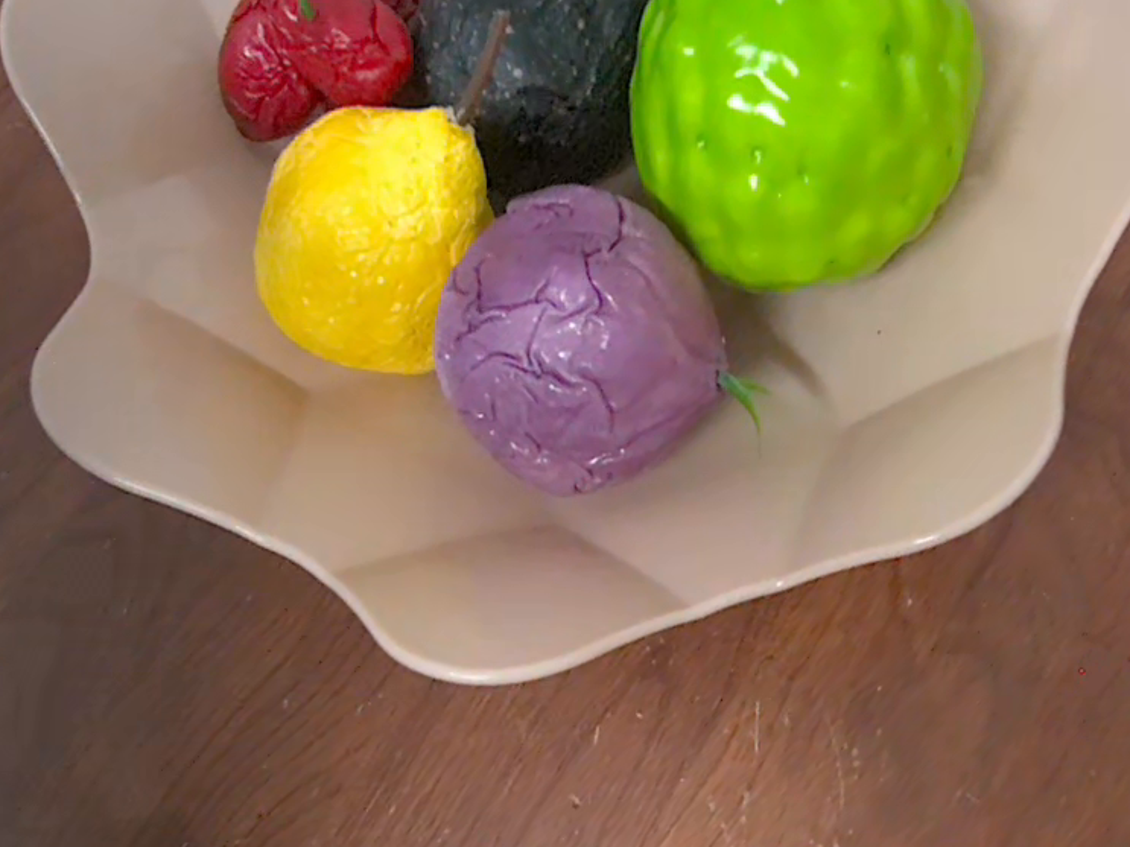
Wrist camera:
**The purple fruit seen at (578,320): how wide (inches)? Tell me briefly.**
Width-wise, the purple fruit seen at (578,320) comes in at 2 in.

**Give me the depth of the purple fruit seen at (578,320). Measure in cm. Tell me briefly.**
The distance from the camera to the purple fruit seen at (578,320) is 19 cm.

